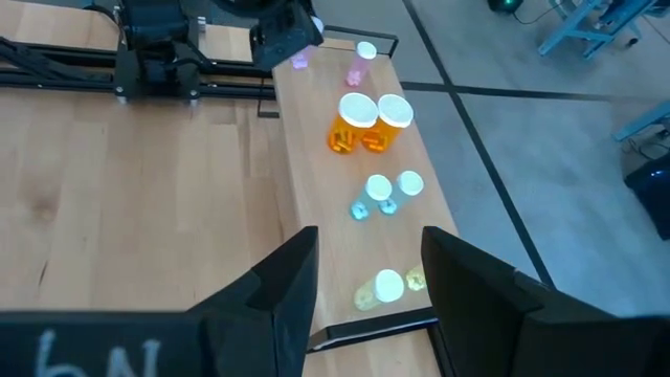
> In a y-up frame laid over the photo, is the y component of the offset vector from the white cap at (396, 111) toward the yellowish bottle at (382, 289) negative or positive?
negative
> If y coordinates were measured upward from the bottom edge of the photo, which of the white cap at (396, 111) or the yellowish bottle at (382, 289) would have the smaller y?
the yellowish bottle
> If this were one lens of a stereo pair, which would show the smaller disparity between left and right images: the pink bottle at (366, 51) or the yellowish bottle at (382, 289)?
the pink bottle
